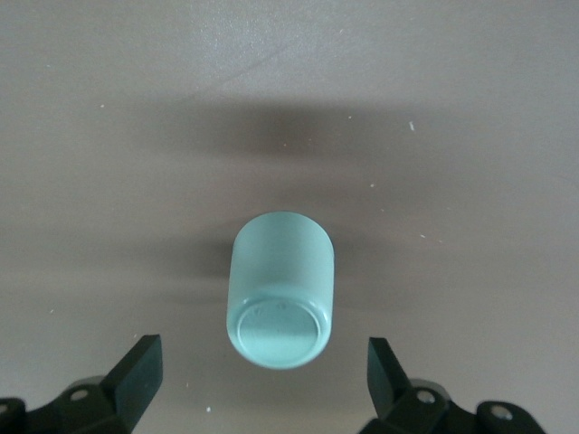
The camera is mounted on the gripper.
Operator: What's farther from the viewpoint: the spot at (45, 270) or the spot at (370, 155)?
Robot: spot at (45, 270)
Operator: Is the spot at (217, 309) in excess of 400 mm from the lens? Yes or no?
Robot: no
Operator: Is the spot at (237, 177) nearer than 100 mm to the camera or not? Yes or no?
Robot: no
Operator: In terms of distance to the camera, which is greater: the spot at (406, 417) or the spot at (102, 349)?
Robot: spot at (102, 349)
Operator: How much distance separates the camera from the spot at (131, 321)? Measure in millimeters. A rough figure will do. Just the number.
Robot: 283
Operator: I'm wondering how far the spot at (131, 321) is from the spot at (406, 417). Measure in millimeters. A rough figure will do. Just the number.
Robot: 249
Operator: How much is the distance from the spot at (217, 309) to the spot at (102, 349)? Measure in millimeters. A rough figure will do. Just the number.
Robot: 110
